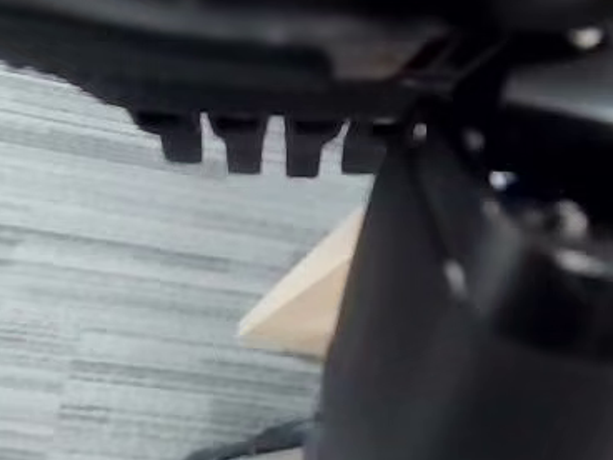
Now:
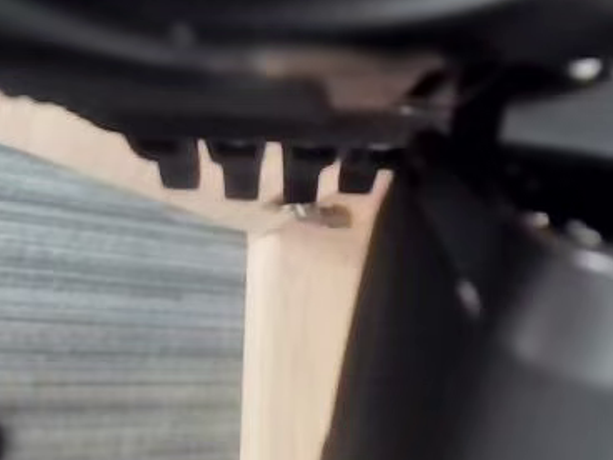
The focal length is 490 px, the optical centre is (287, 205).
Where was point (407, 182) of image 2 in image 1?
on the gripper
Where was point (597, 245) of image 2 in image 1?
on the gripper
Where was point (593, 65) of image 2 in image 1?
moved
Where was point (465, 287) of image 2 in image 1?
on the gripper
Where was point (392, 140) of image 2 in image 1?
on the gripper
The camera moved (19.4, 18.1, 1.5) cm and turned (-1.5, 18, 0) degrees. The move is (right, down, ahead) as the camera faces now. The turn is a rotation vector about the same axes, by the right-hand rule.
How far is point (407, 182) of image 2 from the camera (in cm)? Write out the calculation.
Match in image 1: it moves with the camera, so can't triangulate
Estimated depth ~ 6.1 cm
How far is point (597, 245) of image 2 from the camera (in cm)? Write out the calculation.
Match in image 1: it moves with the camera, so can't triangulate
Estimated depth ~ 4.0 cm
